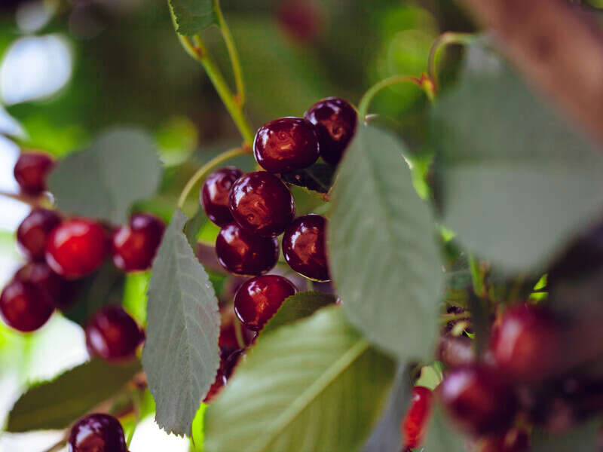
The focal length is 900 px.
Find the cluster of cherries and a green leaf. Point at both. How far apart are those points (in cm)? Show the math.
Cluster of cherries: at (270, 220), depth ≈ 27.7 cm
Green leaf: at (384, 246), depth ≈ 21.8 cm
Offset across the image ≈ 3.0 cm
Depth offset = 27.7 - 21.8 = 5.9 cm
Total distance = √(offset across the image² + depth offset²) = √(3.0² + 5.9²) = 6.6 cm
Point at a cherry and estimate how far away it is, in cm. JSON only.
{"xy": [479, 398], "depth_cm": 20.7}
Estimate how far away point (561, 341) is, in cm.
20.4
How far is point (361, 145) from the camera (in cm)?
22.7
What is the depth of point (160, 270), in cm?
28.4
